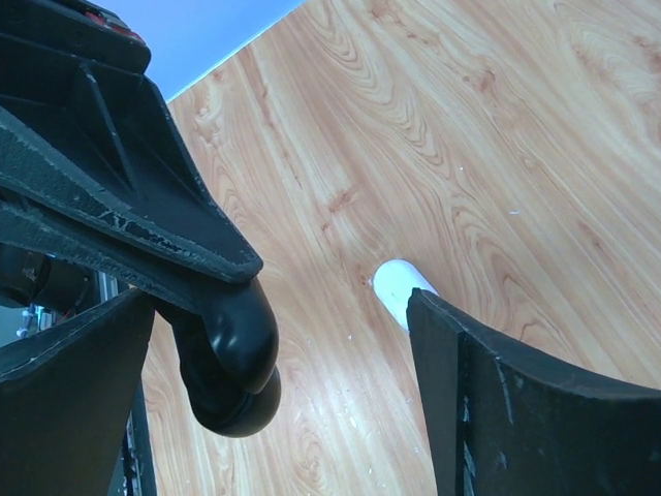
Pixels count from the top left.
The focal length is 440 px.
- checking depth order, the point at (x=497, y=279) or the point at (x=1, y=357) nearer the camera?
- The point at (x=1, y=357) is closest.
- How far off is the point at (x=480, y=55) from whoever took this picture?
- Estimated at 0.458 m.
- Where along the depth axis is the point at (x=306, y=68), counting from the camera?
- About 0.555 m from the camera.
- Camera-to-point at (x=184, y=81) range?
- 0.699 m from the camera.
- What's the z-distance of the point at (x=410, y=348) from the camera?
- That's 0.375 m.
- What's the distance between the point at (x=410, y=348) and the point at (x=497, y=279)?
- Somewhere around 0.090 m.
- What's the z-distance of the point at (x=349, y=56) from the camera?
- I'd say 0.532 m.
- Work out how far the point at (x=1, y=357) is from the point at (x=349, y=56).
- Close to 0.521 m.
